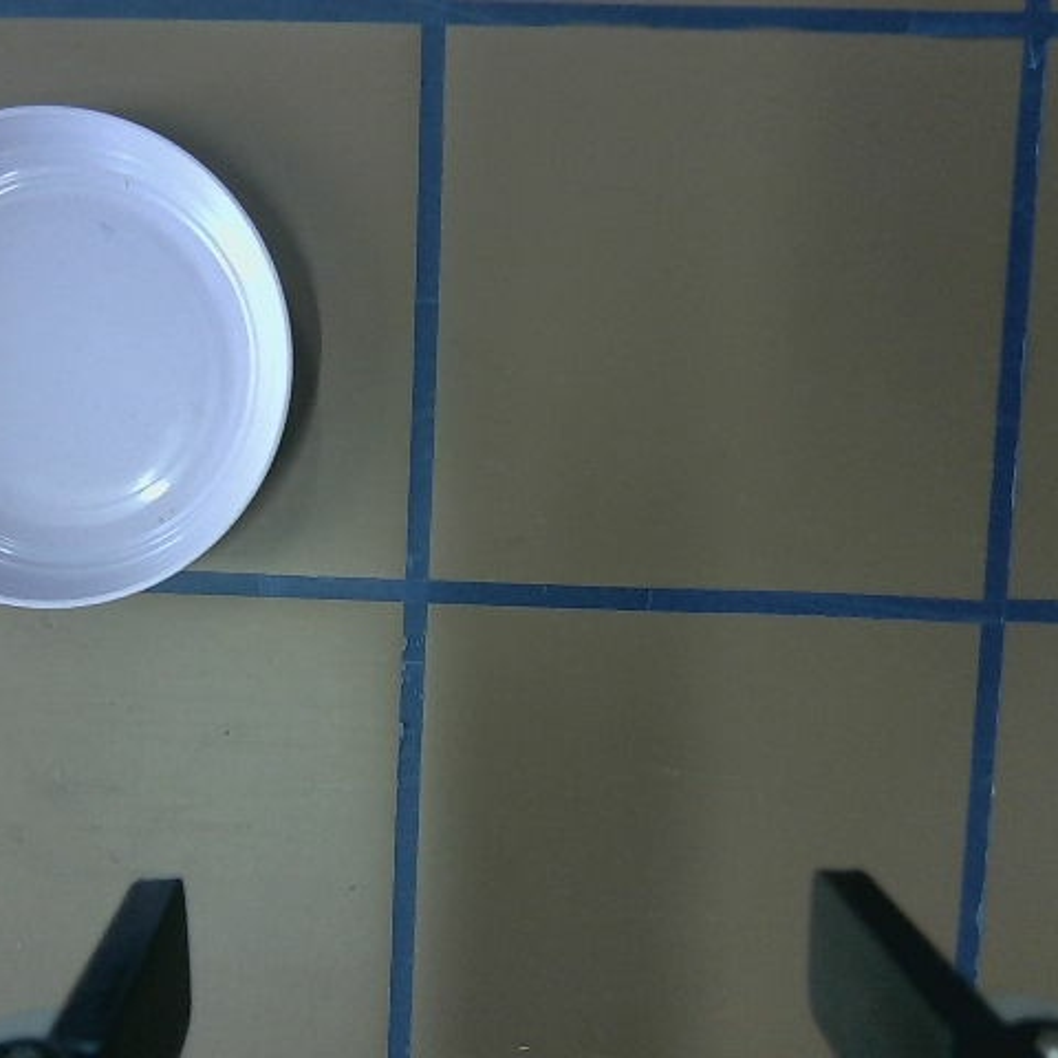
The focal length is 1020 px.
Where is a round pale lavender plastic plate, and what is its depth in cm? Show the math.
Location: (49, 347)
Endpoints: (46, 106), (46, 607)
Span in the image = 607 - 106 = 501 px
Physical span ≈ 19.8 cm
Depth = focal length · physical span / span in the image = 1020 · 19.8 / 501 = 40.3 cm
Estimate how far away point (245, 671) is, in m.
0.434
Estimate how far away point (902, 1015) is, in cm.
11.7
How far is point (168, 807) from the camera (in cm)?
43.9
